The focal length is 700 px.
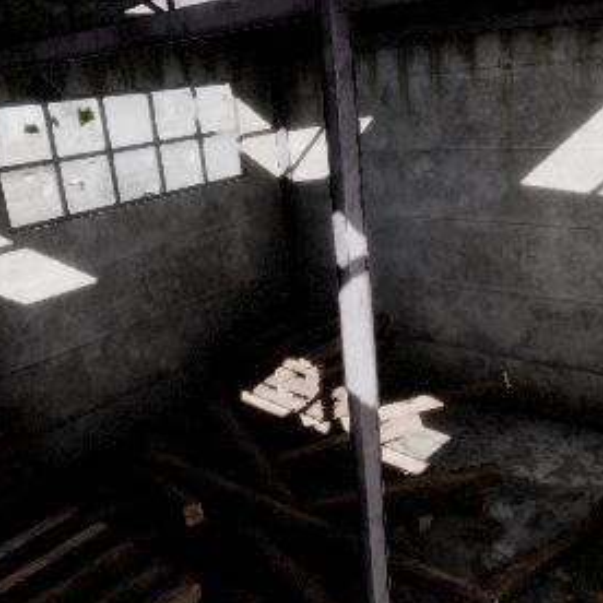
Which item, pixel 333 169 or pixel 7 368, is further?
pixel 7 368

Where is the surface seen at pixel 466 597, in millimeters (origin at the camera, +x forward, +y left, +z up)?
(7810, -1839, -3314)

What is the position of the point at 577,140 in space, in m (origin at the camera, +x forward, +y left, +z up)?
(11.79, -4.61, 2.68)

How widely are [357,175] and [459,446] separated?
29.3 ft

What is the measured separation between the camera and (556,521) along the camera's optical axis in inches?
422

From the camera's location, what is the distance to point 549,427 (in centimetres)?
1343

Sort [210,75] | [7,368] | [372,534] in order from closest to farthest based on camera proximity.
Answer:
1. [372,534]
2. [7,368]
3. [210,75]

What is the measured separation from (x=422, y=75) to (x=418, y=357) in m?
5.86

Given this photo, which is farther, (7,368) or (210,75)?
(210,75)

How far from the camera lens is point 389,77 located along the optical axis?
13.8 metres

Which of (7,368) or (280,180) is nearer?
(7,368)

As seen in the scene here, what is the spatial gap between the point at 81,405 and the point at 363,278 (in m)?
9.07

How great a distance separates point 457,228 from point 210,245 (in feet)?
16.8

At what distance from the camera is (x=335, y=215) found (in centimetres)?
526

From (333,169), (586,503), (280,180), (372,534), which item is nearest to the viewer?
(333,169)

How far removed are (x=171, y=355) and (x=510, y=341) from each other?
6.84m

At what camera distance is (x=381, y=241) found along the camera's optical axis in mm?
15079

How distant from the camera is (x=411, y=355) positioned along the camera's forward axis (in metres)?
15.4

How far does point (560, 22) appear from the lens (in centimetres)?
1143

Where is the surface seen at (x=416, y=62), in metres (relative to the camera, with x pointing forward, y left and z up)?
(13.32, -2.16, 4.52)

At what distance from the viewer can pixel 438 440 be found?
1335 centimetres

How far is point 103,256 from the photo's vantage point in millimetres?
12968

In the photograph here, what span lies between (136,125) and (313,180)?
54.3ft
